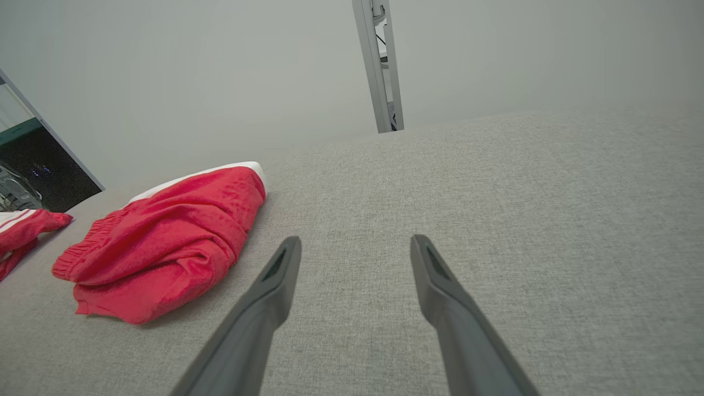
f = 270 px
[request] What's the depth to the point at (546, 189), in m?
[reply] About 0.214 m from the camera.
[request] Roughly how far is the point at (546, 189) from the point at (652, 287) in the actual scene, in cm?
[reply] Straight line: 9.7 cm.
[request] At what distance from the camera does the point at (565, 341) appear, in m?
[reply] Around 0.132 m.
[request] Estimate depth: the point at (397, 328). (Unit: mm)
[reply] It's 156 mm away.
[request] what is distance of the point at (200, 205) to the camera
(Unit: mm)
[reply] The point at (200, 205) sits about 219 mm away.
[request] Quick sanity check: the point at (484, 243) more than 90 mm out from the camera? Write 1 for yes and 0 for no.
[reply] 1
